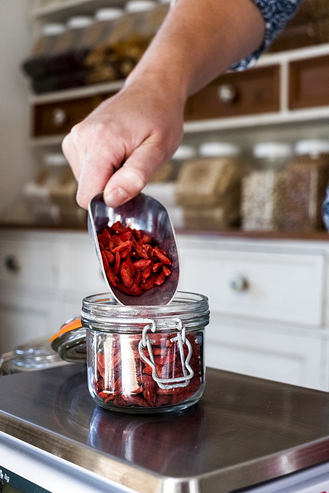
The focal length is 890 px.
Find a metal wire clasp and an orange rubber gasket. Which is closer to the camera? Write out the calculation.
Metal wire clasp: pixel (183, 360), depth ~ 62.0 cm
Orange rubber gasket: pixel (68, 328), depth ~ 70.8 cm
Depths: 62.0 < 70.8
Closer to the camera: metal wire clasp
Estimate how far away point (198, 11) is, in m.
0.861
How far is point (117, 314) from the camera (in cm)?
62.7
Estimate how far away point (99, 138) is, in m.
0.768
